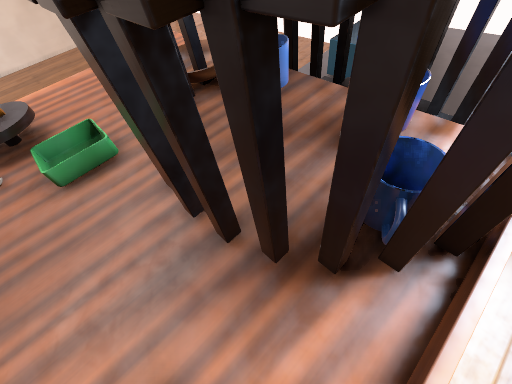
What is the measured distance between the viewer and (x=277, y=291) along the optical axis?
303 millimetres

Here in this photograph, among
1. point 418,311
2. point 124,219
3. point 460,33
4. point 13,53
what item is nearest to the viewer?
point 418,311

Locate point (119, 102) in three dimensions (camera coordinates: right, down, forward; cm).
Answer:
(-13.3, -8.7, 23.7)

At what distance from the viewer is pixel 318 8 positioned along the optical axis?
8.2cm

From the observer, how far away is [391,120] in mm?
127

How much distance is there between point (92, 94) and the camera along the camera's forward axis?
0.706 meters

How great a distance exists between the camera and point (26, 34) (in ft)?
10.397

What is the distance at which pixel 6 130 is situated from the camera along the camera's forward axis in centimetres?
52.0

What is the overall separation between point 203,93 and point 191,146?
470mm

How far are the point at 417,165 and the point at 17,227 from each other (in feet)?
2.123

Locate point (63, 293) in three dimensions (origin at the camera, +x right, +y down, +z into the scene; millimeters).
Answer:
(-268, 141, 338)

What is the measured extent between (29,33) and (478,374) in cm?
517.8

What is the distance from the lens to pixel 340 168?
17.7 centimetres

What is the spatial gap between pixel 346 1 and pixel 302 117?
0.449 metres

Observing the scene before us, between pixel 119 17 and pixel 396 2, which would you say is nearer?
pixel 396 2

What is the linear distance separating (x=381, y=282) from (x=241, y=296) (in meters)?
0.172

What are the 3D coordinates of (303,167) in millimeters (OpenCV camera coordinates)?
(83, -43, 425)

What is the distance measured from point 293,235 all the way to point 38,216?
0.452m

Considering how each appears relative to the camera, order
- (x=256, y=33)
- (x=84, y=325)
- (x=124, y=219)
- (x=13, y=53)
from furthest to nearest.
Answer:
(x=13, y=53), (x=124, y=219), (x=84, y=325), (x=256, y=33)

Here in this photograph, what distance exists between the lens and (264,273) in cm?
31.9

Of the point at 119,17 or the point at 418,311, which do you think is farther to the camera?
the point at 418,311

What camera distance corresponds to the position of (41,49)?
3.334m

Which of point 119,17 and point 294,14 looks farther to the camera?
point 119,17
